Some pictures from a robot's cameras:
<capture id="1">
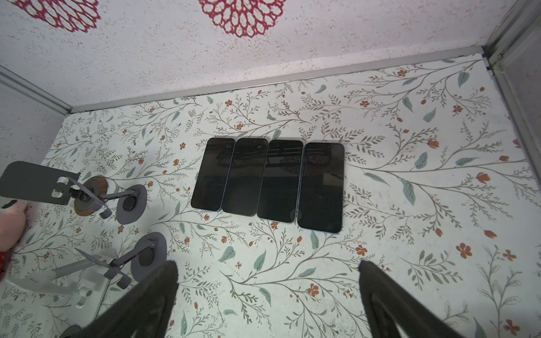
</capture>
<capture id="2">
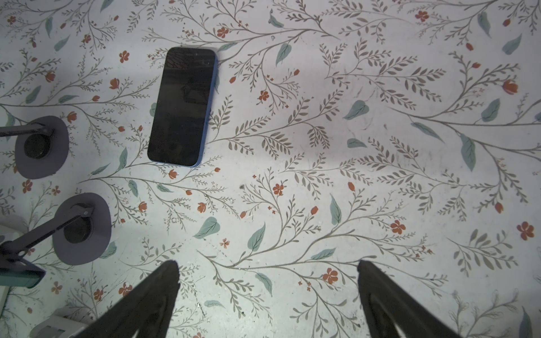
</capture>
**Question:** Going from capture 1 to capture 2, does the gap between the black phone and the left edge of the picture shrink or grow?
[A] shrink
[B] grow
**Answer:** A

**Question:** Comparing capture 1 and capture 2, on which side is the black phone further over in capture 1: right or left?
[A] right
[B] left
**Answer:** A

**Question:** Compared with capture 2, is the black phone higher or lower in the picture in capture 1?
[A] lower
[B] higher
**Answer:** A

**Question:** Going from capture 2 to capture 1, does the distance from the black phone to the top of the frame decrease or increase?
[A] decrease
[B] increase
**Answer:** B

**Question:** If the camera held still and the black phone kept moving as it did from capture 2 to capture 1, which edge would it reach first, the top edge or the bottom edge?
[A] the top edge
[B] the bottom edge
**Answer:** B

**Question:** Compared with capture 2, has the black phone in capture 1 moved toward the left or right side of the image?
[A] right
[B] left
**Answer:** A

